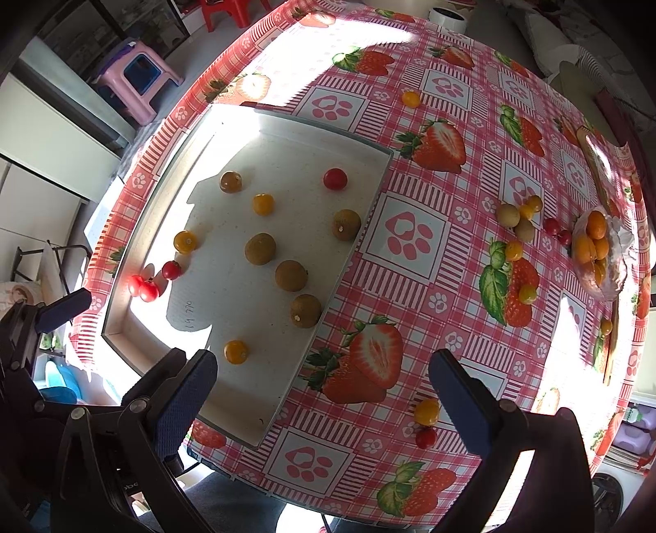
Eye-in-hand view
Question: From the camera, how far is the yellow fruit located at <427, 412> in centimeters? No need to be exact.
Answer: About 19 cm.

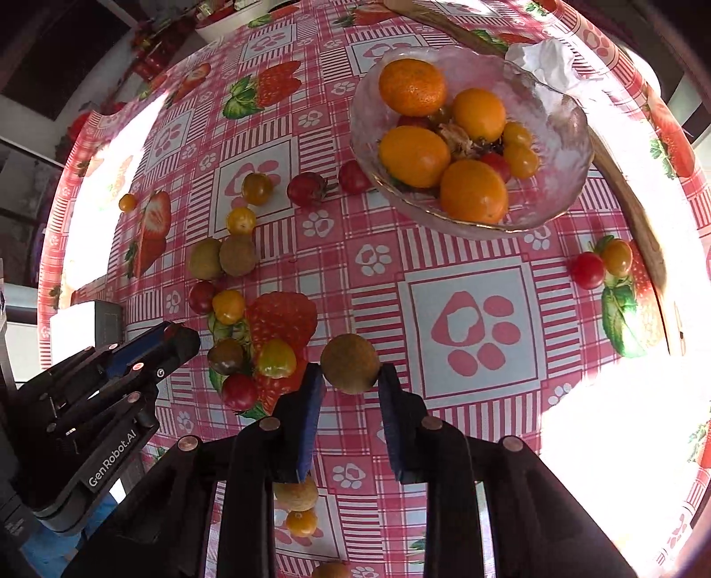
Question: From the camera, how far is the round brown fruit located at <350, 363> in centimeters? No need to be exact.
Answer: About 11 cm.

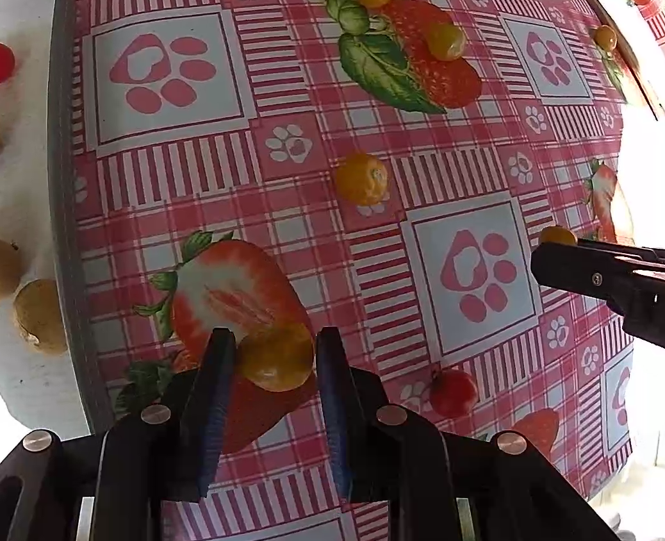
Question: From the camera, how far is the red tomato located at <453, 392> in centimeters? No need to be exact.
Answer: About 16 cm.

